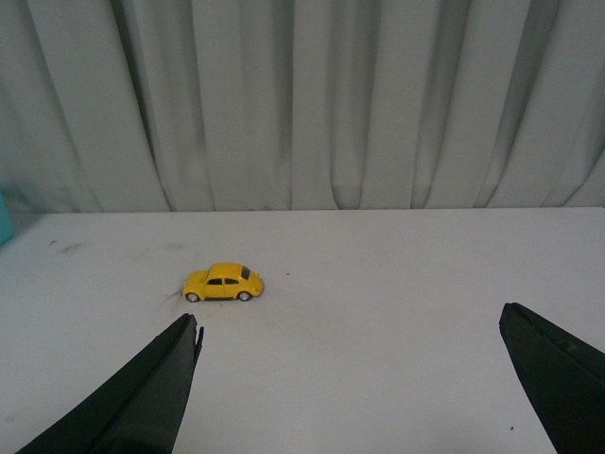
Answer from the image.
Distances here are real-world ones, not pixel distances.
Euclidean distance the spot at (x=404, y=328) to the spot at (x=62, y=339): 0.41 metres
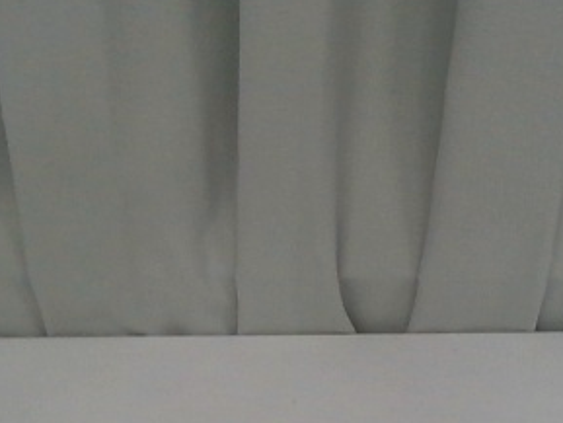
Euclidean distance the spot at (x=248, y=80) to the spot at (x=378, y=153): 0.10 metres
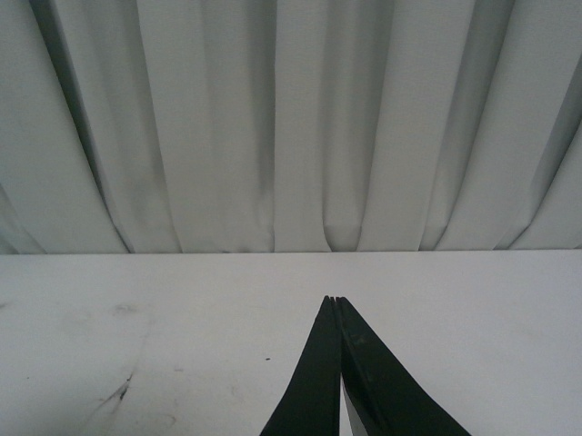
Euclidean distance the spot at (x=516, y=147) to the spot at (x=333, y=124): 0.23 metres
